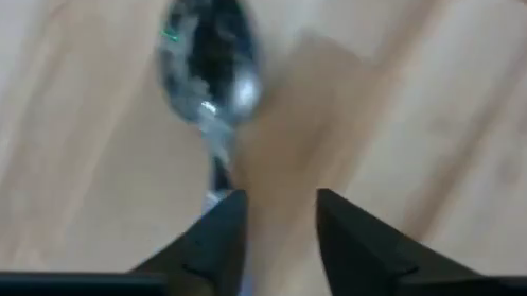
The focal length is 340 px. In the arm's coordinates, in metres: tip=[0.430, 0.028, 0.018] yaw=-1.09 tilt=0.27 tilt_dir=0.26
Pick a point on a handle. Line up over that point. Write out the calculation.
Handle: pixel (221, 177)
Spot straight below the gripper: (277, 191)
Offset right in the image: about -0.022 m
Offset up in the image: about 0.006 m
Image right, in the arm's axes = (cos(yaw), sin(yaw)) = (cos(-1.09), sin(-1.09)) = (0.462, -0.887)
Image up, in the arm's axes = (-sin(yaw), cos(yaw)) = (0.887, 0.462)
Move = offset right * image right + offset up * image up = -0.022 * (0.462, -0.887) + 0.006 * (0.887, 0.462) = (-0.005, 0.022) m
New position = tip + move = (0.430, 0.028) + (-0.005, 0.022) = (0.425, 0.050) m
Length of the move = sqrt((-0.005)^2 + 0.022^2) = 0.023 m
Already lined up (within 0.02 m)? 0.023 >= 0.02, so no
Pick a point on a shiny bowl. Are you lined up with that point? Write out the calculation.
Shiny bowl: pixel (208, 48)
Spot straight below the gripper: (277, 191)
Offset right in the image: about -0.024 m
Offset up in the image: about 0.049 m
Image right, in the arm's axes = (cos(yaw), sin(yaw)) = (cos(-1.09), sin(-1.09)) = (0.462, -0.887)
Image up, in the arm's axes = (-sin(yaw), cos(yaw)) = (0.887, 0.462)
Move = offset right * image right + offset up * image up = -0.024 * (0.462, -0.887) + 0.049 * (0.887, 0.462) = (0.032, 0.044) m
New position = tip + move = (0.430, 0.028) + (0.032, 0.044) = (0.462, 0.072) m
Length of the move = sqrt(0.032^2 + 0.044^2) = 0.054 m
Lined up (within 0.02 m)? 0.054 >= 0.02, so no
